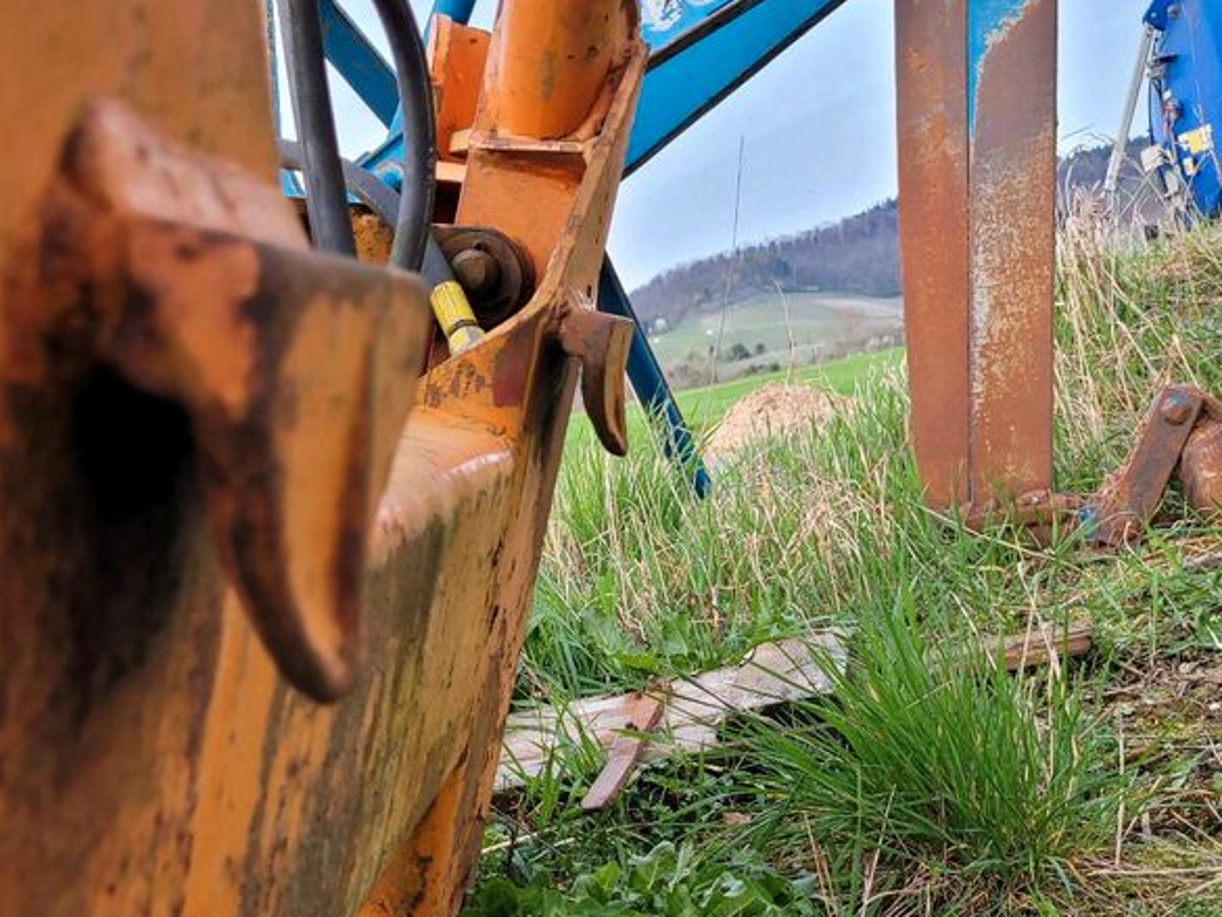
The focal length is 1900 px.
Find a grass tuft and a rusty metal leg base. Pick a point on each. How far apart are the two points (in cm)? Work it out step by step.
Grass tuft: at (938, 771), depth ≈ 157.1 cm
Rusty metal leg base: at (982, 180), depth ≈ 236.5 cm
Gap in the image plane ≈ 73.9 cm
Depth gap = 236.5 − 157.1 = 79.4 cm
Total distance = √(gap in the image plane² + depth gap²) = √(73.9² + 79.4²) = 108.5 cm
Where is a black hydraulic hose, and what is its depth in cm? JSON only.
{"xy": [393, 26], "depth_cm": 116.0}
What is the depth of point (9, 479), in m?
0.573
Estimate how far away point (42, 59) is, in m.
0.567
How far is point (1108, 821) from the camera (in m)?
1.583
